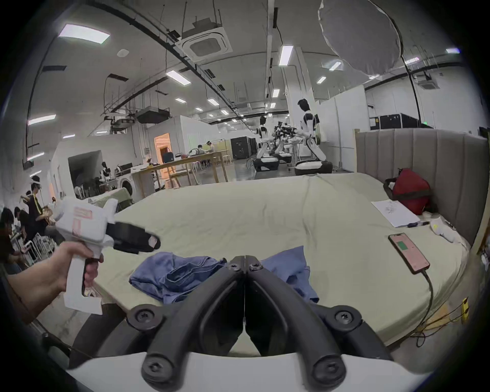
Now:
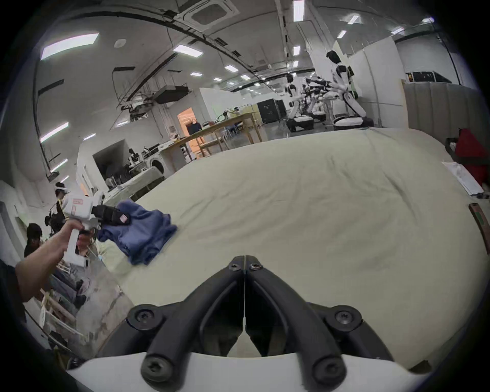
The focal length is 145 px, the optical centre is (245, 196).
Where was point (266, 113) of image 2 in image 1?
[238, 149]
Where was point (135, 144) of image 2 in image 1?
[109, 159]
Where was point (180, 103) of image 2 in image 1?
[159, 127]
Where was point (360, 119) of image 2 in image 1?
[320, 163]
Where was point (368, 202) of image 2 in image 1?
[274, 239]
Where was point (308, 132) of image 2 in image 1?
[270, 173]
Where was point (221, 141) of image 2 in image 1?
[189, 172]
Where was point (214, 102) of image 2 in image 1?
[191, 132]
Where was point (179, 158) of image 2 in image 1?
[149, 184]
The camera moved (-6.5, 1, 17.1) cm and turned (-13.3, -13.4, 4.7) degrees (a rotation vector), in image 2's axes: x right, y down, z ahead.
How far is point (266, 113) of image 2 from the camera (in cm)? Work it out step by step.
Same point in image 1: (238, 149)
Lens distortion: too large to triangulate
Depth by eye ≈ 711.7 cm
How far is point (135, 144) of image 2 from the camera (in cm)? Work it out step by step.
Same point in image 1: (109, 159)
Lens distortion: too large to triangulate
Depth by eye ≈ 551.3 cm
